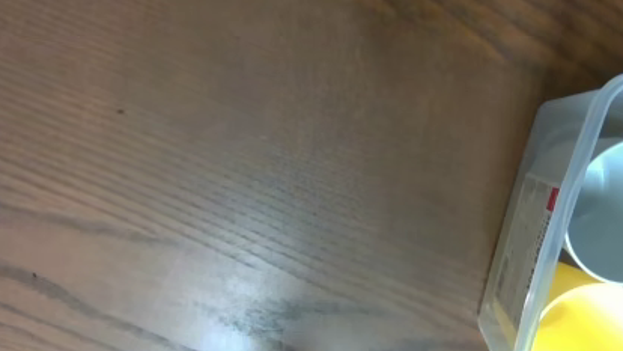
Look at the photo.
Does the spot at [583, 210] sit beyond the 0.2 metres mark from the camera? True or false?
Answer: True
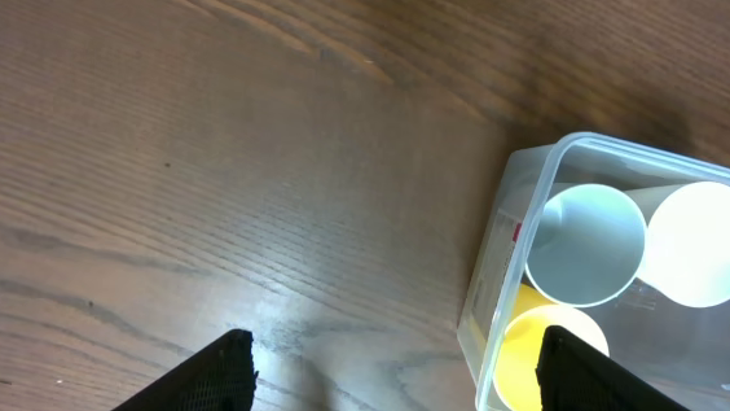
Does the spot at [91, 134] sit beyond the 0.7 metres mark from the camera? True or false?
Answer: False
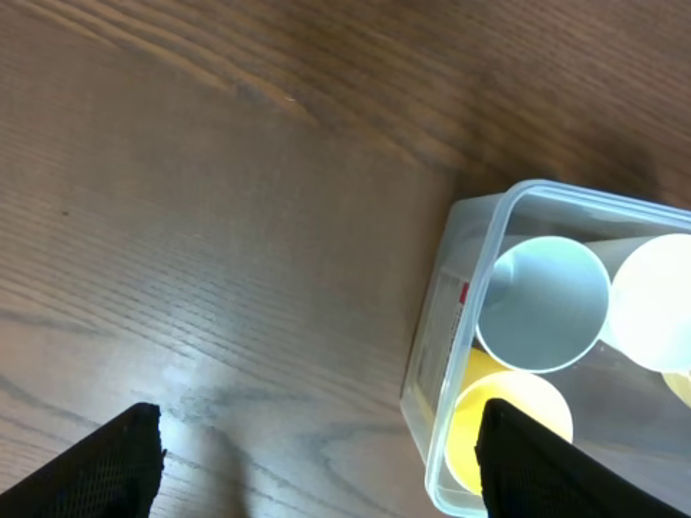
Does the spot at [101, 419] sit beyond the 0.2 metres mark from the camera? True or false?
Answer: True
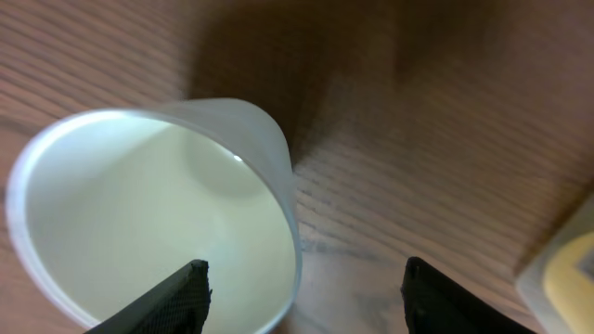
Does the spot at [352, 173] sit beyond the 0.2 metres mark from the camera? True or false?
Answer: False
